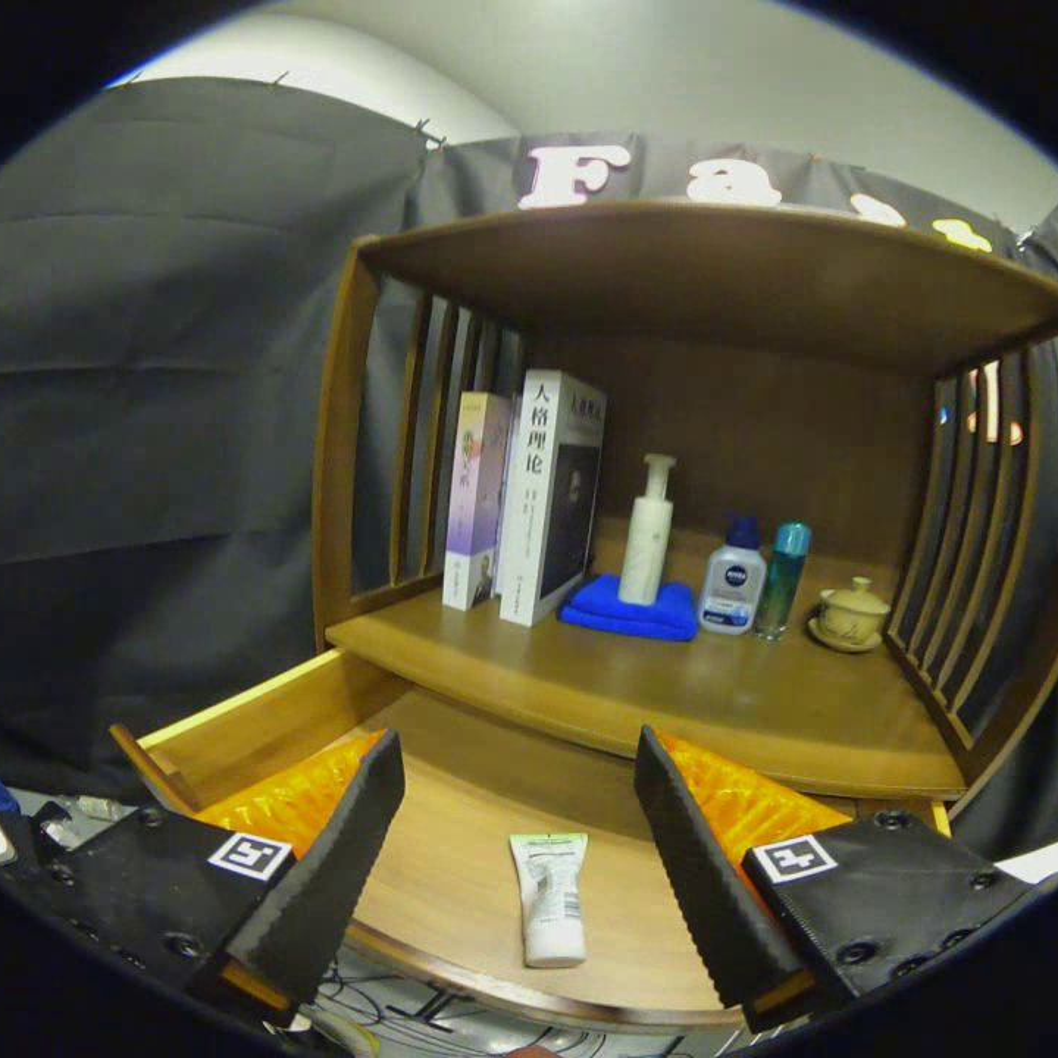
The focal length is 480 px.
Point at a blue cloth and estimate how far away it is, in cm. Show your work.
Pixel: (597, 612)
Endpoints: (571, 599), (695, 614)
Size in the image = √((695 − 571)² + (614 − 599)²) = 125 px
True size ≈ 12.5 cm
Distance from the camera = focal length × true size / size in the image = 480 × 12.5 / 125 = 48.0 cm
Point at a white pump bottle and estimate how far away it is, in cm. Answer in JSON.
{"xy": [648, 531], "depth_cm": 49.2}
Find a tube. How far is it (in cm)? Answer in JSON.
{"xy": [551, 854], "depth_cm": 27.1}
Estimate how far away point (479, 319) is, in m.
0.477
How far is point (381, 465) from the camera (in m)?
0.951
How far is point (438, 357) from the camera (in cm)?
44.6
